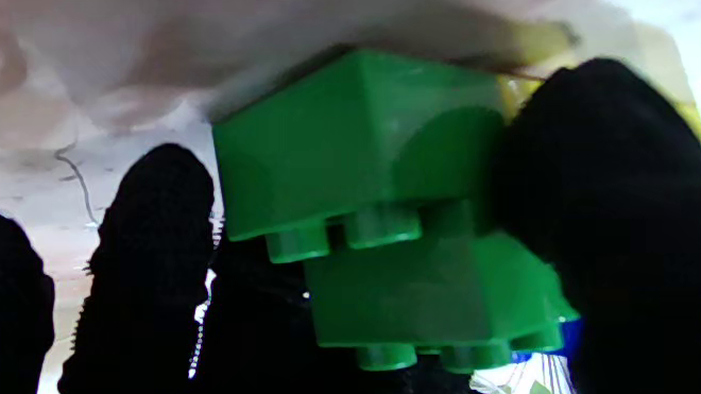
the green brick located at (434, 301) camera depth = 3in
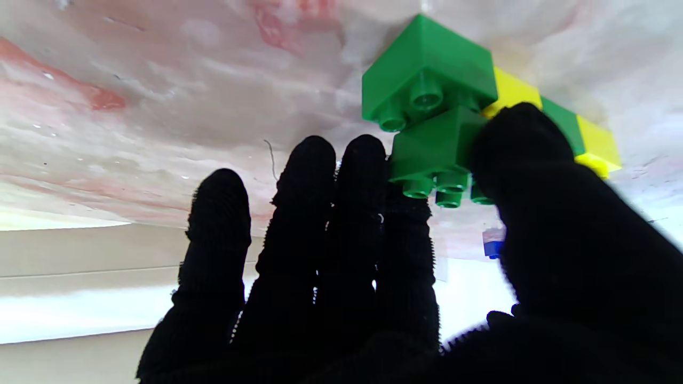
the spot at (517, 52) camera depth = 4in
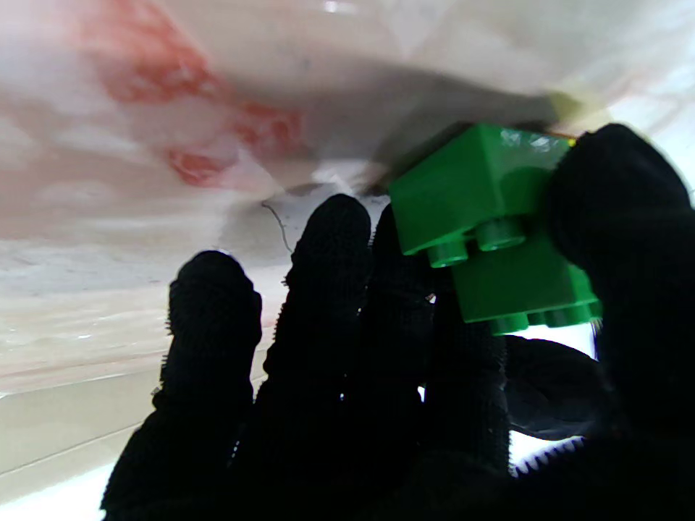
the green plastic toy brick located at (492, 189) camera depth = 3in
